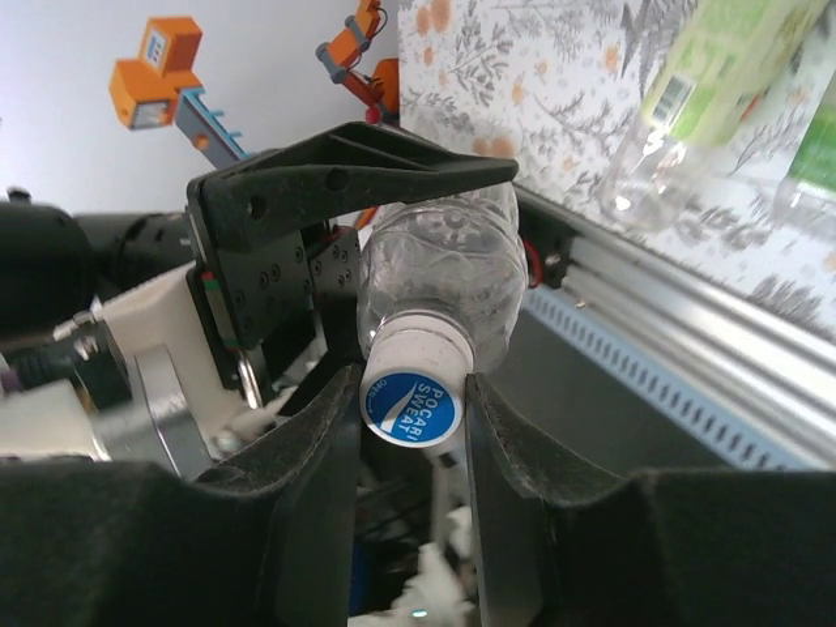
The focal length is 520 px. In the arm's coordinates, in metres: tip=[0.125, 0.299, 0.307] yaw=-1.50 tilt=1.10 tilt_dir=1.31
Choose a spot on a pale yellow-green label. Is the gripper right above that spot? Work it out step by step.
Pale yellow-green label: pixel (732, 67)
Going straight down, the gripper lands: right of the picture
Error right in the picture ≈ -0.083 m
Error up in the picture ≈ 0.060 m
Picture right, in the arm's axes = (cos(yaw), sin(yaw)) = (cos(-1.50), sin(-1.50)) = (0.071, -0.997)
Picture up, in the arm's axes = (-sin(yaw), cos(yaw)) = (0.997, 0.071)
Move = error right × picture right + error up × picture up = -0.083 × (0.071, -0.997) + 0.060 × (0.997, 0.071) = (0.054, 0.087) m
Target = tip + move = (0.125, 0.299) + (0.054, 0.087) = (0.179, 0.386) m
Distance to move = √(0.054² + 0.087²) = 0.102 m
Lined up (within 0.02 m)? 0.102 ≥ 0.02, so no
